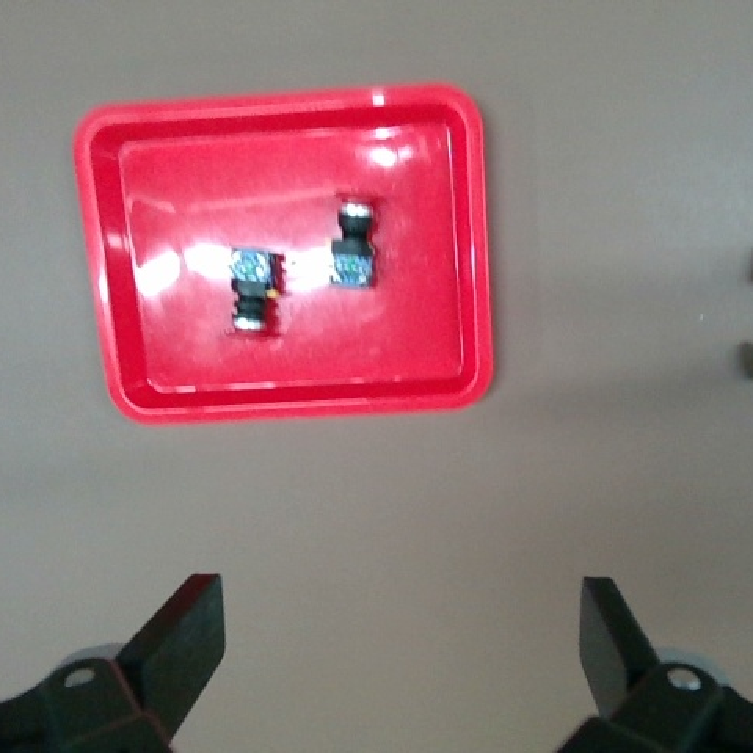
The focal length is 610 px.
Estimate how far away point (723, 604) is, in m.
0.586
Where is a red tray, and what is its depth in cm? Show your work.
Location: (182, 181)
Endpoints: (89, 263), (486, 244)
Size in pixels = √((486 − 89)² + (263 − 244)²) = 397 px
True size ≈ 33.3 cm
Depth = focal length × true size ÷ size in pixels = 610 × 33.3 ÷ 397 = 51.2 cm
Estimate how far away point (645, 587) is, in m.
0.583
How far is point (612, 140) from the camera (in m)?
0.514
